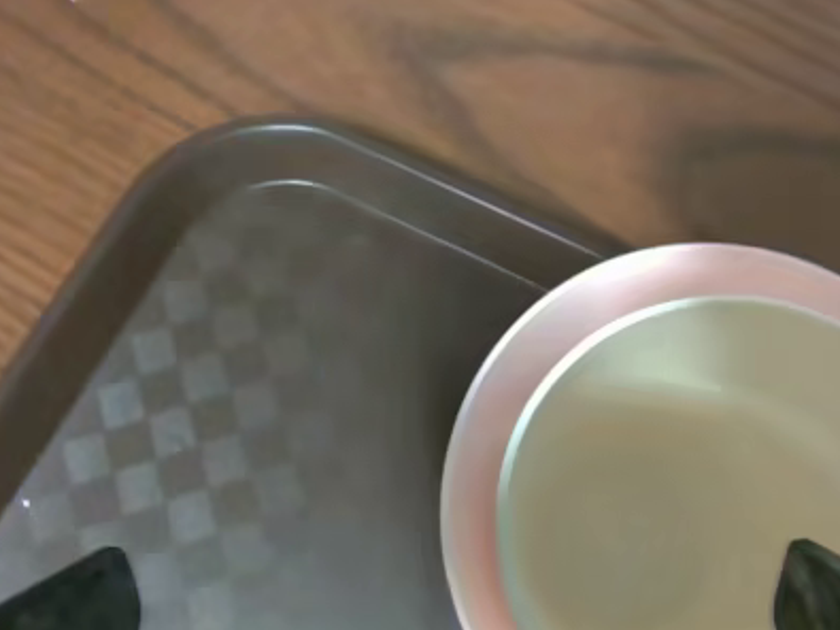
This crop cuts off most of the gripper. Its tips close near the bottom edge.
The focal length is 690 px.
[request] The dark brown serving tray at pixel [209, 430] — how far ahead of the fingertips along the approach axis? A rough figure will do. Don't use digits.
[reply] Ninety-seven millimetres
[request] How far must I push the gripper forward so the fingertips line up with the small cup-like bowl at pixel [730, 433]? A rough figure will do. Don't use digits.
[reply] Seventy-seven millimetres
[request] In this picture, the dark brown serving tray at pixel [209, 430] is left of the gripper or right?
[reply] Left
